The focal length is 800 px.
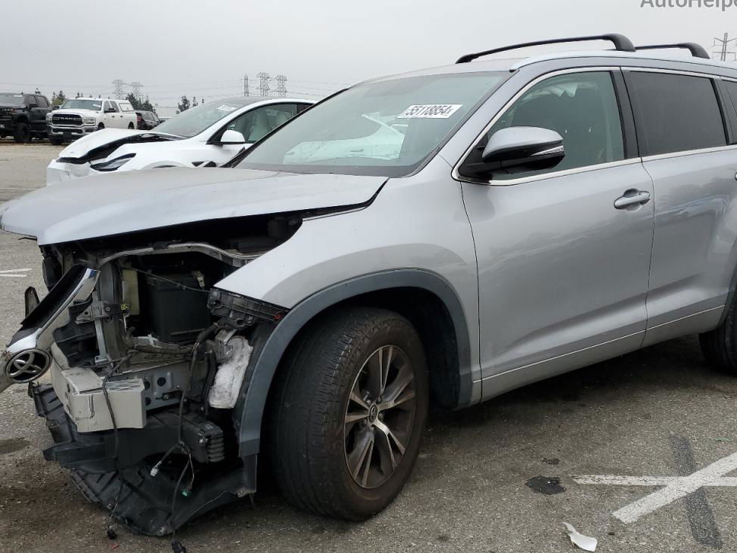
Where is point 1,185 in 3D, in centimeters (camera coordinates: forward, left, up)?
(1515, 681, 169)

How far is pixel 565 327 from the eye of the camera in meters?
3.58

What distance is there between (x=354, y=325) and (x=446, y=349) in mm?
518

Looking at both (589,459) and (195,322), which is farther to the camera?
(589,459)

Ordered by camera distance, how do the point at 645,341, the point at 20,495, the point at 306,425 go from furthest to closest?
the point at 645,341
the point at 20,495
the point at 306,425

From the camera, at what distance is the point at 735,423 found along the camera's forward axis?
13.3ft

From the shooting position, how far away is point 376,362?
2965 mm

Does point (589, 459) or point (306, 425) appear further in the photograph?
point (589, 459)

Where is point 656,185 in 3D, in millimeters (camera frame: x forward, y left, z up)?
(3894, -1424, 447)

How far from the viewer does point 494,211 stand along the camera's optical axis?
3.27 metres

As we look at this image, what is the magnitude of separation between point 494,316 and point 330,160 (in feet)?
3.43

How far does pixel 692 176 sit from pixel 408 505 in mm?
2288

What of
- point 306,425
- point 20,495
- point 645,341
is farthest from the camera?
point 645,341

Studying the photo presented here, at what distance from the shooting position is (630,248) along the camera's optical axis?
3755mm

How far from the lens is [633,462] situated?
3.58 m

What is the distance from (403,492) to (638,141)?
2093 millimetres

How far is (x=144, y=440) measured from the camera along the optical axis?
2740 mm

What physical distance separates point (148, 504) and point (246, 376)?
0.65 m

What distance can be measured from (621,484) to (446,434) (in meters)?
0.92

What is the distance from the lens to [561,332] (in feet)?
11.7

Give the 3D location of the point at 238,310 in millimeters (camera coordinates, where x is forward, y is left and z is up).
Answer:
(2658, 431, -114)

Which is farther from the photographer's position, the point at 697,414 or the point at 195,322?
the point at 697,414

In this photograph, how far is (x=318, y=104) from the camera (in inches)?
179
